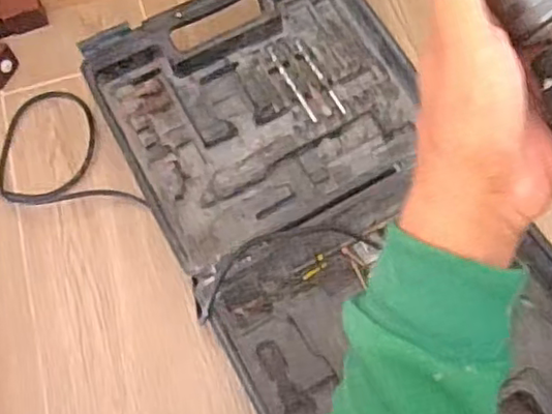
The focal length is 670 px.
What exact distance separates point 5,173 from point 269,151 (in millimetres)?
322

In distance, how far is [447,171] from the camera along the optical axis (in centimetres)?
28.7

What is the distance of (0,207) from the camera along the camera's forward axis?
0.800 metres

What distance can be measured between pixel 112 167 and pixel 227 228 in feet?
0.583

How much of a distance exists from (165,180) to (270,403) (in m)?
0.266

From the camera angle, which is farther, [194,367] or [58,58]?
[58,58]

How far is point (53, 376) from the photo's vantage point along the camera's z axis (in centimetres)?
72.9

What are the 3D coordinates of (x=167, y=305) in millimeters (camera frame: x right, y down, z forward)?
(-117, 105, 744)

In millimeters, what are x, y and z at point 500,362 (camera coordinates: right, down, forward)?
(106, 72, 321)

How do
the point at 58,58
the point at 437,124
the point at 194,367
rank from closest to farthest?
the point at 437,124 < the point at 194,367 < the point at 58,58

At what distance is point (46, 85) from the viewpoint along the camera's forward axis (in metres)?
0.873

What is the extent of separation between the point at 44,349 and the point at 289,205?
30.5 centimetres

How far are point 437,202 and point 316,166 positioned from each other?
492 millimetres

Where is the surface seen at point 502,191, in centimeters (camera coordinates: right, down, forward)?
(10.0, -0.7, 29.3)

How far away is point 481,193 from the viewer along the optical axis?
0.288 meters

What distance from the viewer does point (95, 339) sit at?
2.437 ft

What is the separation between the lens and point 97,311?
29.74 inches

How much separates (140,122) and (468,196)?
0.569m

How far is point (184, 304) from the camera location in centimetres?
73.7

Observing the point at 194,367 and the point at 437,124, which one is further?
the point at 194,367

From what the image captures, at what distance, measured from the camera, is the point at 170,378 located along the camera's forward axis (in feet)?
2.357

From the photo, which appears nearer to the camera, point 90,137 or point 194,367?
point 194,367

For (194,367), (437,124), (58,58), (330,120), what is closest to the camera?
(437,124)
